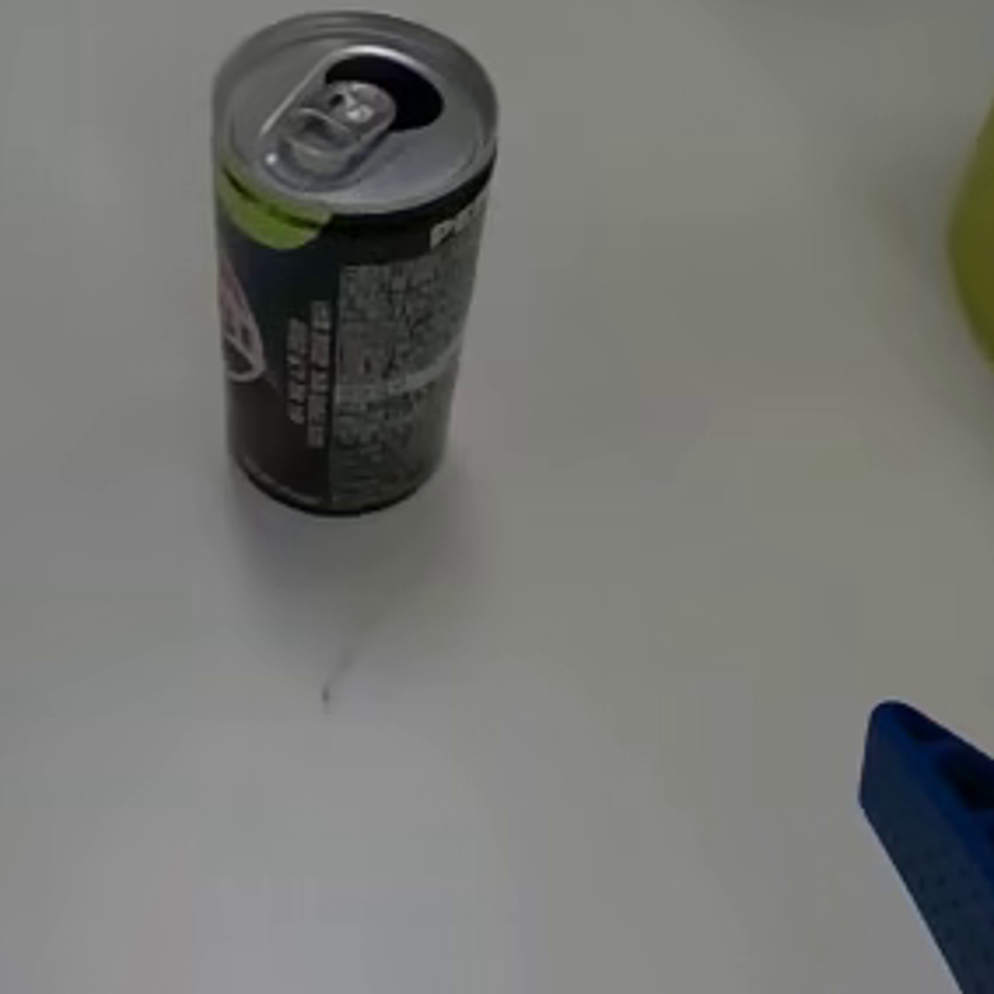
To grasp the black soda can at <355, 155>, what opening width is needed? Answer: 5 cm.
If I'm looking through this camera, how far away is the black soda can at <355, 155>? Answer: 24 cm.
